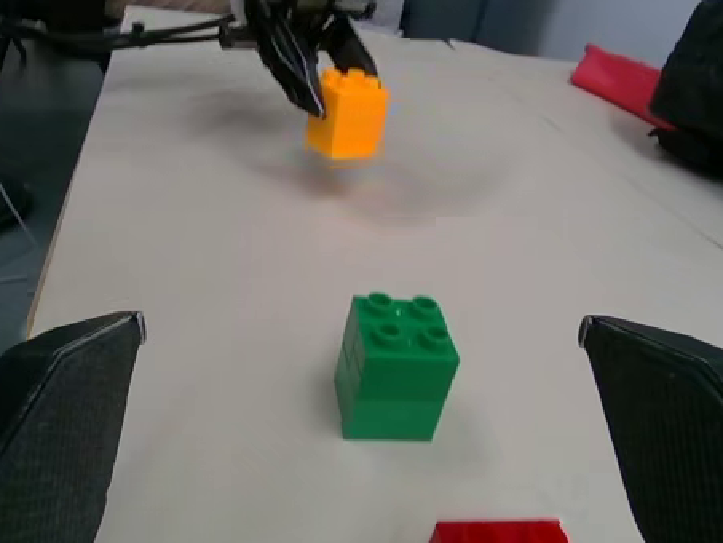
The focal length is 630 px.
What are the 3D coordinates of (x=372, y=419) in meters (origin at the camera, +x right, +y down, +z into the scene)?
(0.004, 0.048, 0.206)

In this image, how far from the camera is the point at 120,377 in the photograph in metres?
0.089

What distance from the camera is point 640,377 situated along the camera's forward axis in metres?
0.087

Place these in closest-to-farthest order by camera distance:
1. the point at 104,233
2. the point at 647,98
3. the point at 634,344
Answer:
the point at 634,344
the point at 104,233
the point at 647,98

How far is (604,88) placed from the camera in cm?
68.5

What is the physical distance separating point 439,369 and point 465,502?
4.3 cm

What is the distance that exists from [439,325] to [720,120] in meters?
0.402

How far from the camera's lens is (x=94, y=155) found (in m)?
0.349

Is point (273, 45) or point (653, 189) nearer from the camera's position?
point (273, 45)

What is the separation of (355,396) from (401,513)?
0.125 ft

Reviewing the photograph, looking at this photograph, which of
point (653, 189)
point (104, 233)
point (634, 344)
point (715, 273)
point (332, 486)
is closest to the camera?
point (634, 344)

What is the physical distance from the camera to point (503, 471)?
0.212 meters

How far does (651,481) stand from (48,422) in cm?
7.4

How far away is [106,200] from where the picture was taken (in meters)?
0.310

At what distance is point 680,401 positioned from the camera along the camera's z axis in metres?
0.077

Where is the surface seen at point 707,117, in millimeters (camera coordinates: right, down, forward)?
(267, -119, 505)

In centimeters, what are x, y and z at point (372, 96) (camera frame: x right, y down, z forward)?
(0.6, -9.3, 34.1)

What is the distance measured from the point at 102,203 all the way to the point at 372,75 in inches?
6.47

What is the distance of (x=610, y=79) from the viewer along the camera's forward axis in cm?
68.3

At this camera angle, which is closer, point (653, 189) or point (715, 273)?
point (715, 273)

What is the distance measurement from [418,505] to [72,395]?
5.70 inches

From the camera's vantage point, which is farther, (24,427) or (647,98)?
(647,98)

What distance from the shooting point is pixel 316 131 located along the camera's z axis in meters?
0.358
